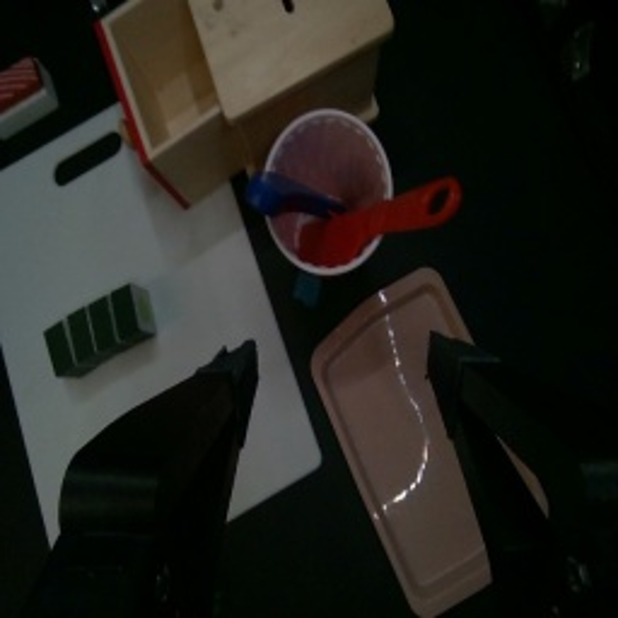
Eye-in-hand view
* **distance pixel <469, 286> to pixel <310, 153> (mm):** 193
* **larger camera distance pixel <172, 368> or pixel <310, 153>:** pixel <172, 368>
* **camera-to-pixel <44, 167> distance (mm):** 409
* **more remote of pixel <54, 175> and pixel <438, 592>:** pixel <54, 175>
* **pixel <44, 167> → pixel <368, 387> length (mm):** 391
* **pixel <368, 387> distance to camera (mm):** 377
